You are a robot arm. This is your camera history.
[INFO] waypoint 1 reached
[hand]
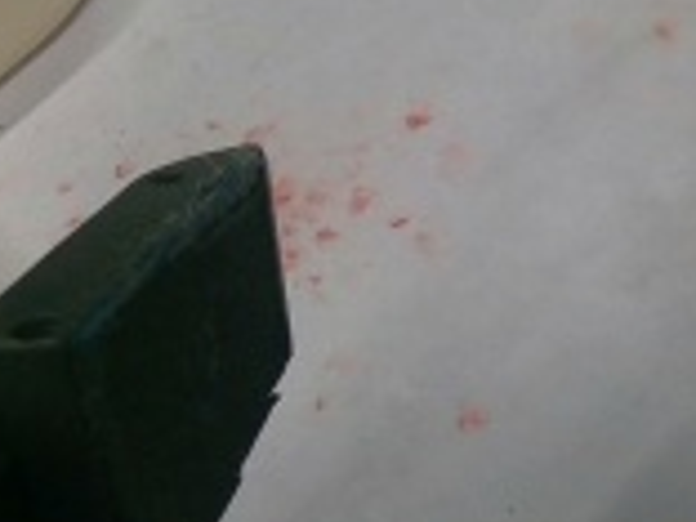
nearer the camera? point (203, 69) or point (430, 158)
point (430, 158)
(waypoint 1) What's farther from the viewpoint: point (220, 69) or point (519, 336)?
point (220, 69)
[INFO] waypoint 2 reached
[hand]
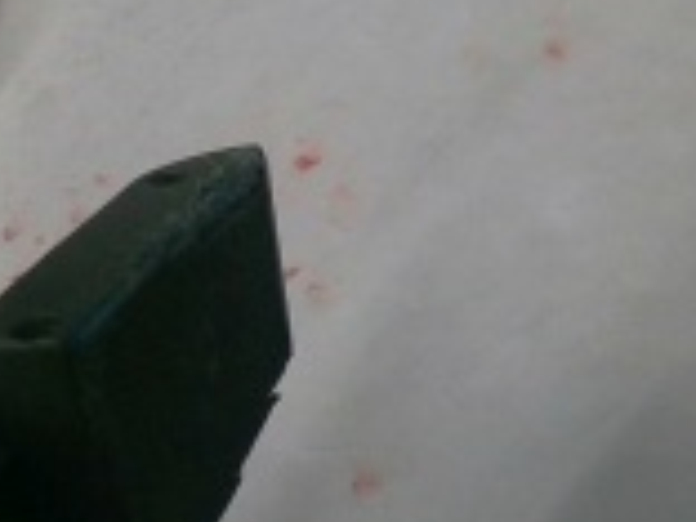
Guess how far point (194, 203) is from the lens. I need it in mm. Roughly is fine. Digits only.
95
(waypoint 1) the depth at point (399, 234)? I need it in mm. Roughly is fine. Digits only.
160
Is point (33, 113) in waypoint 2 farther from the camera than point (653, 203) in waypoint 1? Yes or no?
yes
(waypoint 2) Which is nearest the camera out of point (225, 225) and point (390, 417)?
point (225, 225)
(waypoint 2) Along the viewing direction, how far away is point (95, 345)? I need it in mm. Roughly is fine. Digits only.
76
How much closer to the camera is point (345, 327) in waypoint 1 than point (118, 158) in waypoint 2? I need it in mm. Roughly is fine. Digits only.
33
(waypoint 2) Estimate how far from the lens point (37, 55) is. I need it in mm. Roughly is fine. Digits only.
214
